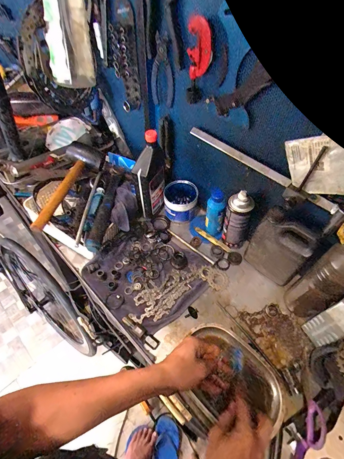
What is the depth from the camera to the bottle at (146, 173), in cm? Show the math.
Opposite edges: (148, 129), (148, 218)
Real size across the line of sight ≈ 25.3 cm
Size in the image = 218 − 129 = 89 px
Focal length ≈ 240 px
Distance = focal length × real size / size in the image = 240 × 25.3 / 89 = 68.2 cm
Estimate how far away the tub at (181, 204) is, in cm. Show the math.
Opposite edges: (180, 180), (180, 223)
Real size across the line of sight ≈ 13.4 cm
Size in the image = 223 − 180 = 43 px
Distance = focal length × real size / size in the image = 240 × 13.4 / 43 = 74.8 cm
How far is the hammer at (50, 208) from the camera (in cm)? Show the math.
Opposite edges: (101, 152), (30, 227)
Real size across the line of sight ≈ 29.4 cm
Size in the image = √((101 − 30)² + (227 − 152)²) = 103 px
Distance = focal length × real size / size in the image = 240 × 29.4 / 103 = 68.5 cm
